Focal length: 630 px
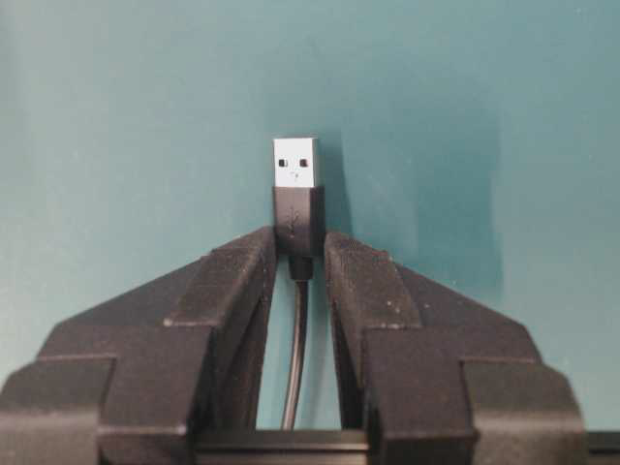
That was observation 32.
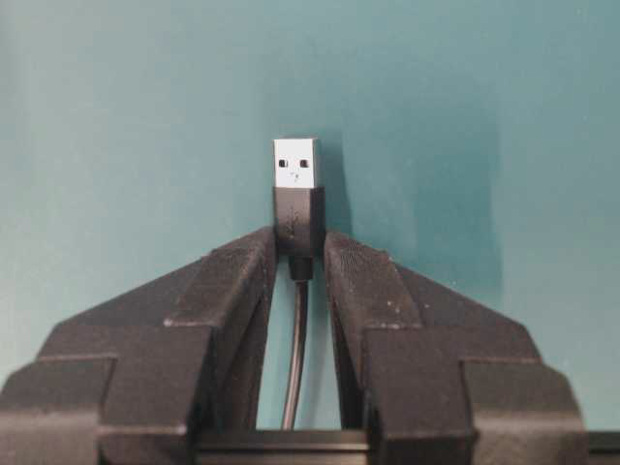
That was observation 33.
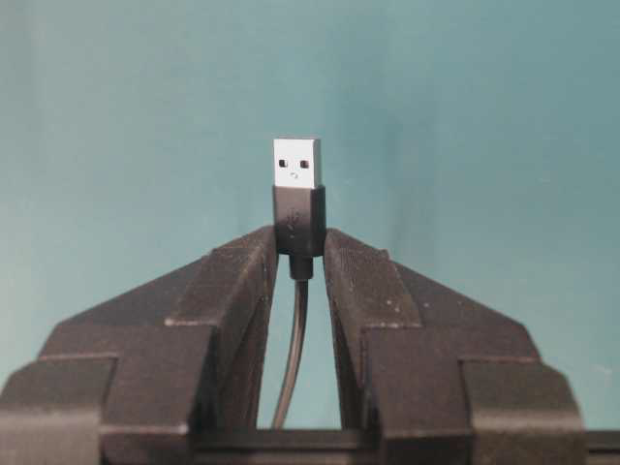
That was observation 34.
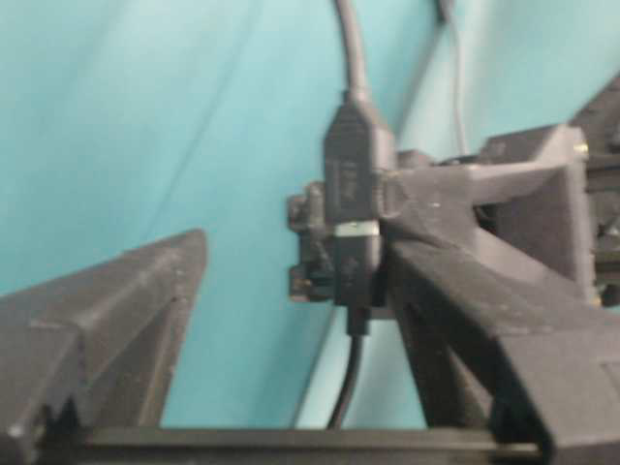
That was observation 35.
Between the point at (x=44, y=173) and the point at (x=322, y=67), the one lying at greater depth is the point at (x=322, y=67).
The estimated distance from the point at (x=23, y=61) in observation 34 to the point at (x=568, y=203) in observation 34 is 20cm.
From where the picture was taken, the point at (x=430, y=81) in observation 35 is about 53cm away.
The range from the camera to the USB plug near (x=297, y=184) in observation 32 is 18cm.
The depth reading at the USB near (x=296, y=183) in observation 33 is 17cm.
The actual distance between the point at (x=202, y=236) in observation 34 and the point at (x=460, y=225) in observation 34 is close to 9cm.
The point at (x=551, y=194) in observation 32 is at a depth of 17cm.
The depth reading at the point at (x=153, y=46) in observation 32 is 18cm.
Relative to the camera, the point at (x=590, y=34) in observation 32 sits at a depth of 16cm.
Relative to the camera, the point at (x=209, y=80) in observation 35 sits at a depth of 31cm.
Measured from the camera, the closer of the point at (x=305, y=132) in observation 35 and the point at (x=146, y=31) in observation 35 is the point at (x=146, y=31) in observation 35.
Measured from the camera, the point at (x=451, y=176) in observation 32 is 17cm away.
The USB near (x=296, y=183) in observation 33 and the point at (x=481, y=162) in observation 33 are 5cm apart.
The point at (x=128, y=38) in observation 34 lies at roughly 22cm from the camera.
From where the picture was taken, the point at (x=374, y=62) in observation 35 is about 45cm away.
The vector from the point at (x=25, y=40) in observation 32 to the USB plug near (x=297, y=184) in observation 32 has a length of 9cm.
